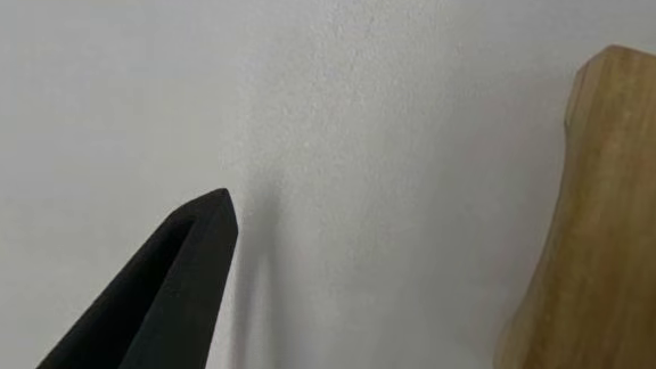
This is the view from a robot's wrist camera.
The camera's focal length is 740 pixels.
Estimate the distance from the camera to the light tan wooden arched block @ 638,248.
The light tan wooden arched block @ 638,248 sits about 9.9 cm away.

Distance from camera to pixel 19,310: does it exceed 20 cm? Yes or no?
No

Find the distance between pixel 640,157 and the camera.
Close to 9.9 cm.

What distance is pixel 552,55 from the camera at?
It's about 13.3 cm away.

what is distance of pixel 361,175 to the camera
Close to 13.7 cm.

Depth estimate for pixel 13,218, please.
Approximately 14.5 cm.

